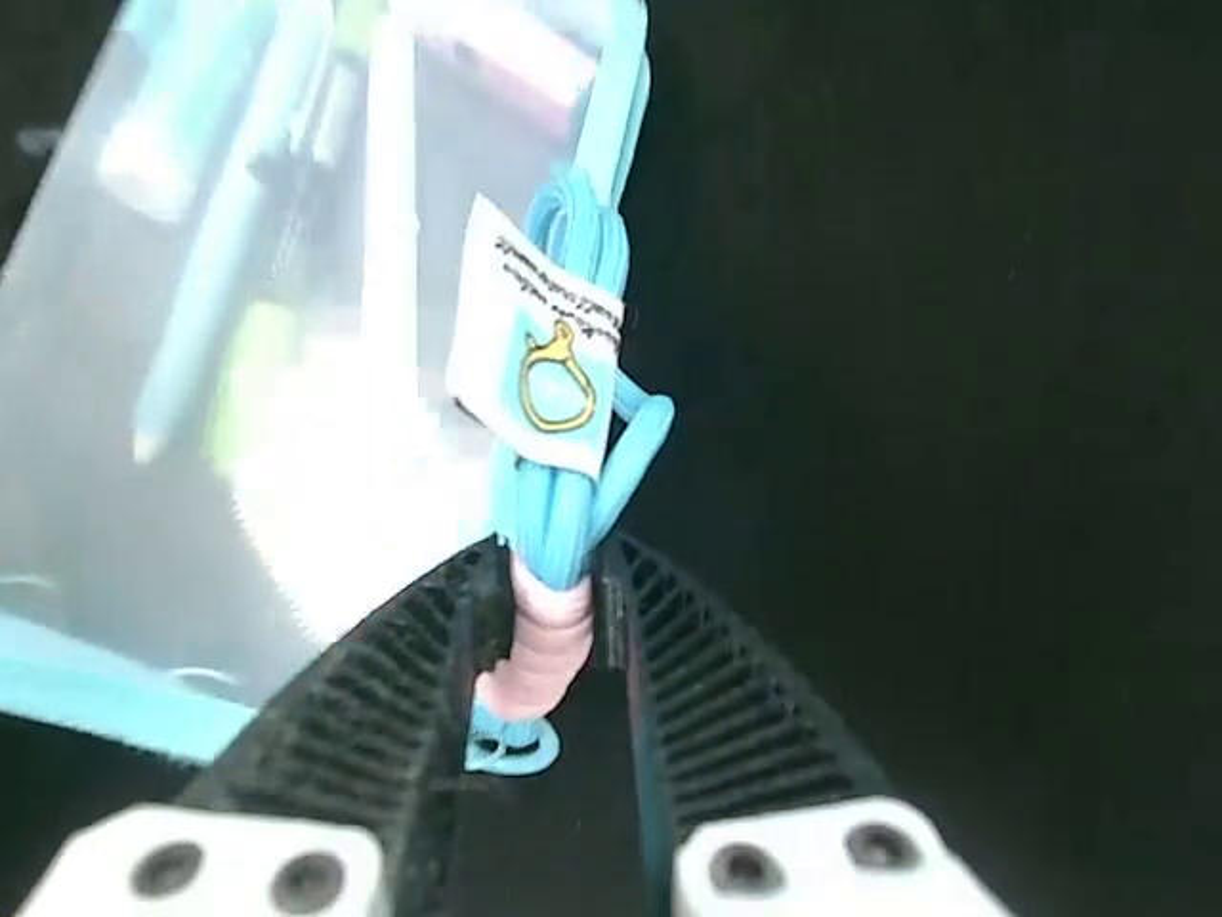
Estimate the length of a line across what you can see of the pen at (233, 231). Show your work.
True size ≈ 1.4 cm
Endpoints: (201, 220), (252, 238)
Size in the image = √((252 - 201)² + (238 - 220)²) = 54 px
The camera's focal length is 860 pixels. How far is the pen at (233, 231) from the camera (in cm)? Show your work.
Depth = focal length × true size / size in the image = 860 × 1.4 / 54 = 22.3 cm
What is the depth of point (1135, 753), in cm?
27.6
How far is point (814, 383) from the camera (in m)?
0.263
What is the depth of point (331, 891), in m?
0.074
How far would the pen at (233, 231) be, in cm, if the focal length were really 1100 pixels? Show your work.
Depth = focal length × true size / size in the image = 1100 × 1.4 / 54 = 28.5 cm
